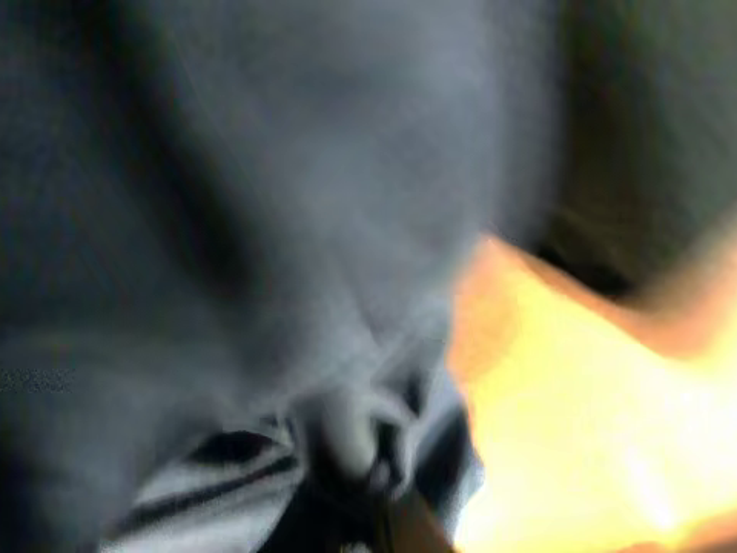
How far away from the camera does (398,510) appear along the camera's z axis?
0.210 ft

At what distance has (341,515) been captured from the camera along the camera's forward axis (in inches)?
2.53

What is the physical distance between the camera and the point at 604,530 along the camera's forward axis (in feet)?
0.75

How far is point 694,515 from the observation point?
0.778 ft

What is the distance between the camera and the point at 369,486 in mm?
72
